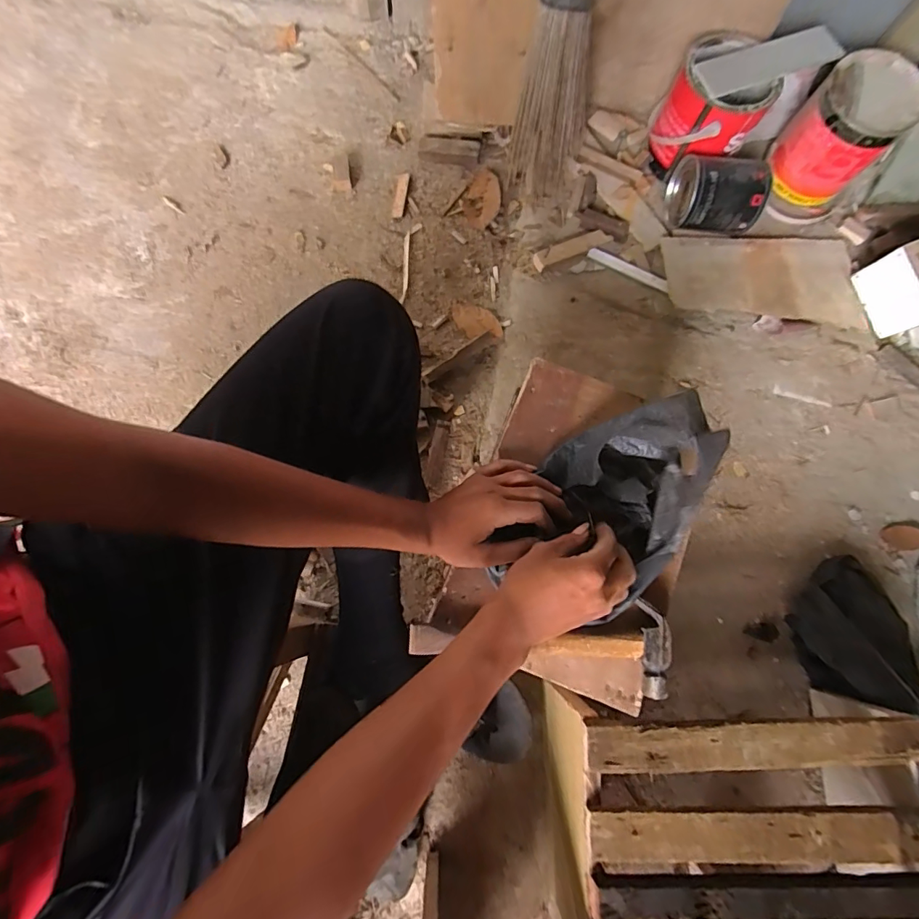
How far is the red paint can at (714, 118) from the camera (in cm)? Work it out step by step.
Endpoints: (737, 32), (665, 172)
Actual size ≈ 26.2 cm
Size in the image = √((737 − 665)² + (172 − 32)²) = 157 px
Focal length ≈ 470 px
Distance = focal length × actual size / size in the image = 470 × 26.2 / 157 = 78.4 cm
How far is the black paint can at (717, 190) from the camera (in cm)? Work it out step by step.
Endpoints: (663, 196), (769, 196)
Actual size ≈ 17.5 cm
Size in the image = 769 − 663 = 106 px
Distance = focal length × actual size / size in the image = 470 × 17.5 / 106 = 77.6 cm
